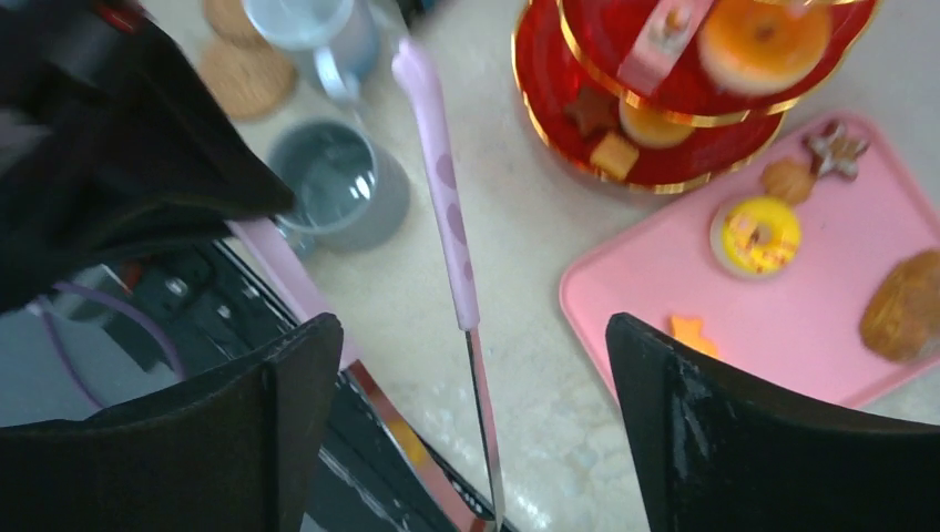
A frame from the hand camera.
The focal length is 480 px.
[request] If a waterline drawn on the image rose steadily from its bottom edge, which of the yellow doughnut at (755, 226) or the brown star-shaped biscuit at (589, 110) would it reach first?
[reply] The yellow doughnut.
[request] If you scatter-plot the objects' pixel coordinates on matplotlib's default y-up axes without inverting them, which of the brown star-shaped biscuit or the yellow doughnut is plotted higher?
[reply] The yellow doughnut.
[request] Loading items starting from the right side of the image, is the yellow doughnut loaded before or after the brown star-shaped biscuit?
[reply] Before.
[request] After a 90-degree counterclockwise rotation of the image, is the yellow doughnut positioned above or below the brown star-shaped biscuit?
[reply] Above.
[request] After spinning the image half a turn, is the pink tray at (782, 321) on the left-hand side?
[reply] Yes.
